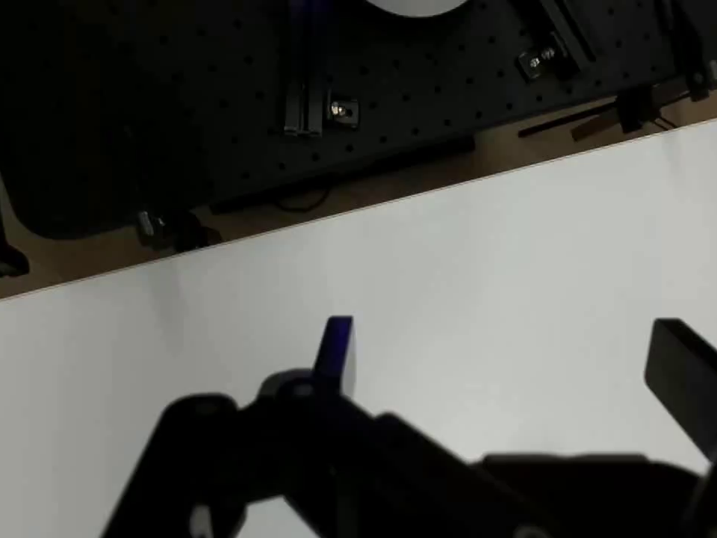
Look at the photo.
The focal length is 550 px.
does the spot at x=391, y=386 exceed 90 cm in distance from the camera Nope
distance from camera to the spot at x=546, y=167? 53.1 cm
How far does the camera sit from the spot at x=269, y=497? 11.7 cm
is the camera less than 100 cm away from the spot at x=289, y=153 Yep
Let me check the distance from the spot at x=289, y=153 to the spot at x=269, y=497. 43.2 cm
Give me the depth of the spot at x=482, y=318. 52.9 cm
